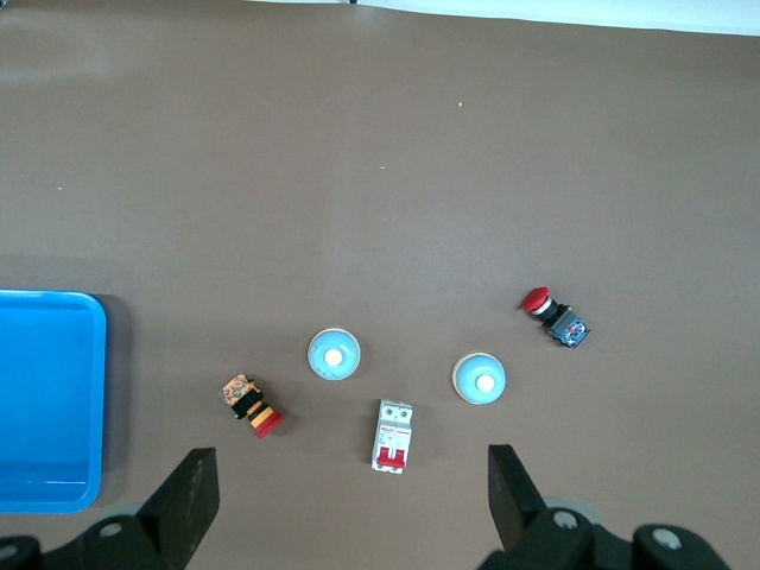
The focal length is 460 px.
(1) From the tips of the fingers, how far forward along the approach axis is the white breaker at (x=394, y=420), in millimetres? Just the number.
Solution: 354
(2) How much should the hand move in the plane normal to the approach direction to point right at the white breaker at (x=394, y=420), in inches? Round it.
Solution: right by 1 / down by 5
